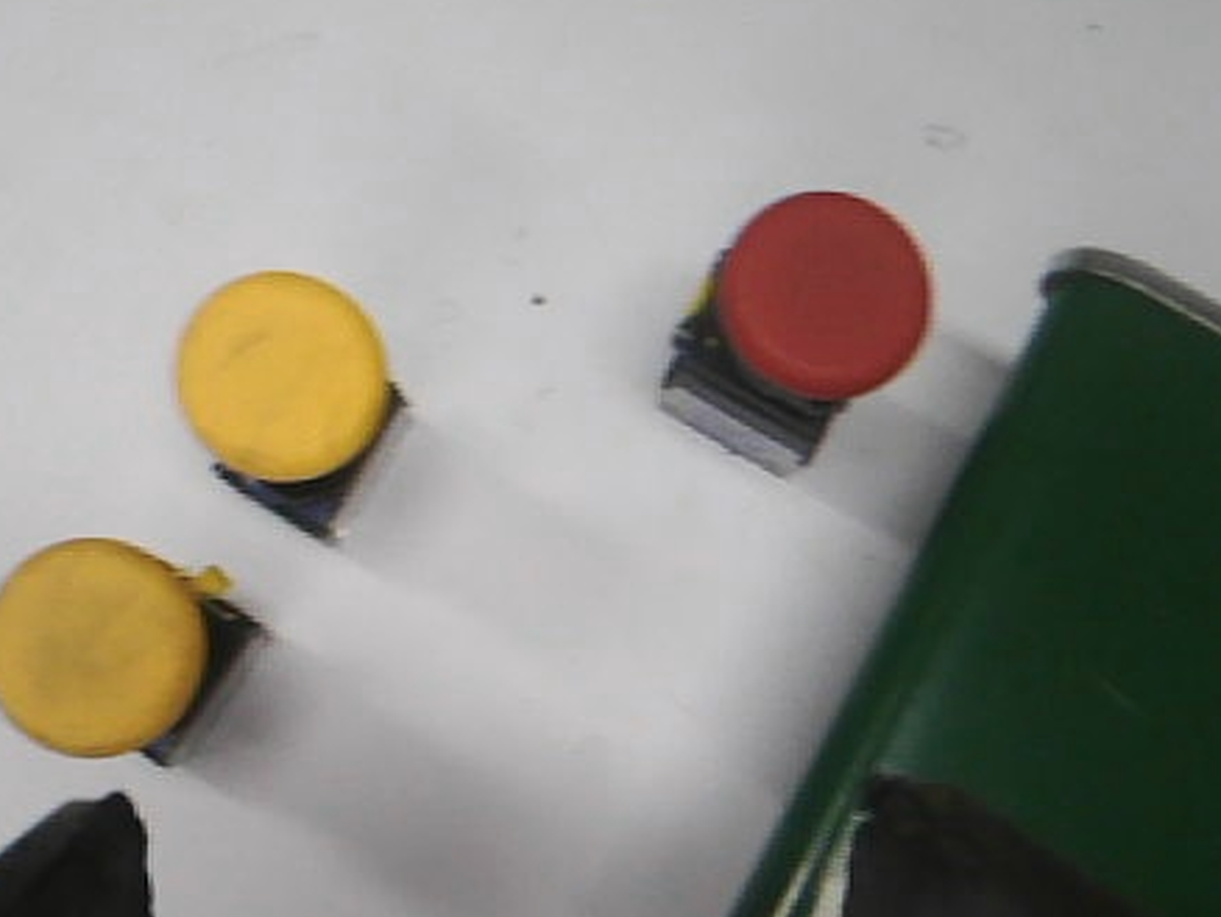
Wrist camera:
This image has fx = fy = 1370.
Can you tell me if the yellow button near (282, 374) is too wide for a gripper that opens to 6 centimeters?
no

Horizontally, relative to the yellow button near (282, 374), is the red button near (820, 294) left or right in the picture?
right

Hey, quick question: would the red button near (820, 294) be too wide for the gripper if the fingers open to 9 centimeters?
no

